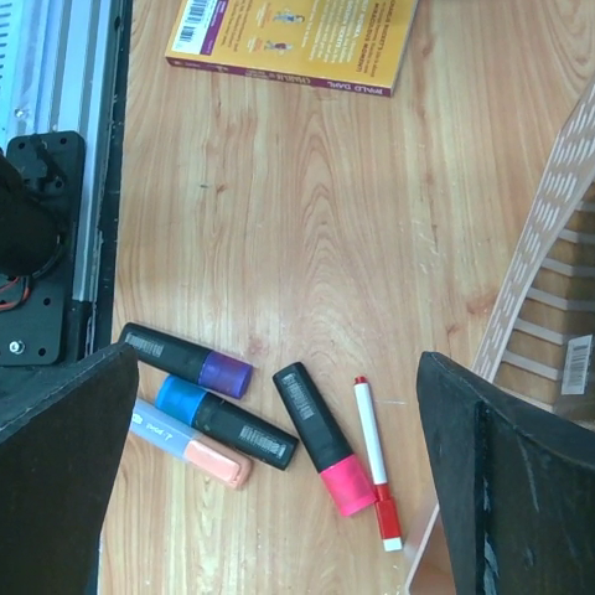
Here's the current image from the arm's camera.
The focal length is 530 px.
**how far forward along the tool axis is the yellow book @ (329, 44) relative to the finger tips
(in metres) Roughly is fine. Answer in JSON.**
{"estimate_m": 0.34}

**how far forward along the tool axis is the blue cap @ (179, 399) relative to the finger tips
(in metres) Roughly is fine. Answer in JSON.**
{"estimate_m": 0.10}

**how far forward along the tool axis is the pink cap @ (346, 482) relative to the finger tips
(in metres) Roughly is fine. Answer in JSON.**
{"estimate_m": 0.05}

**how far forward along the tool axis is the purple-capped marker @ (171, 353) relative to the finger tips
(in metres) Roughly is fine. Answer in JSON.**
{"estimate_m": 0.13}

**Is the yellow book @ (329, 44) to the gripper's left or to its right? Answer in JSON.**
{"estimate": "right"}

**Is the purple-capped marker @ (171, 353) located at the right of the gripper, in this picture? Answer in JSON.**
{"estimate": false}

